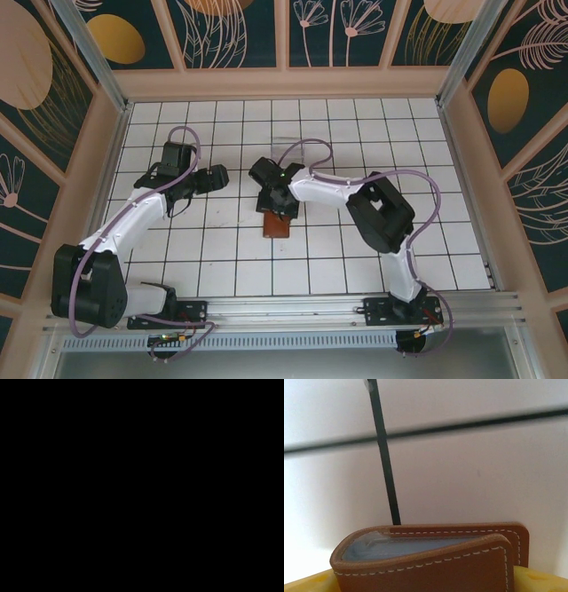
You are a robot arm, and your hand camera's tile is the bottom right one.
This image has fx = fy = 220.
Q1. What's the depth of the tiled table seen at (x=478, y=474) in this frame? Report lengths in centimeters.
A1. 8.8 centimeters.

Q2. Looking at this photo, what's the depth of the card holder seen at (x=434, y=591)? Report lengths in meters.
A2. 0.076 meters.

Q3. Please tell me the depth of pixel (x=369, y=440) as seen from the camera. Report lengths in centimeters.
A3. 9.2 centimeters.

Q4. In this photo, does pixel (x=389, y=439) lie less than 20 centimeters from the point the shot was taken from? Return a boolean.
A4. True

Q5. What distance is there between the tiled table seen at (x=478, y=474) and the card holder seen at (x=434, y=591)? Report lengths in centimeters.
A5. 4.7 centimeters.

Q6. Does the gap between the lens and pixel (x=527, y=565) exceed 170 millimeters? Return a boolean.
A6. False

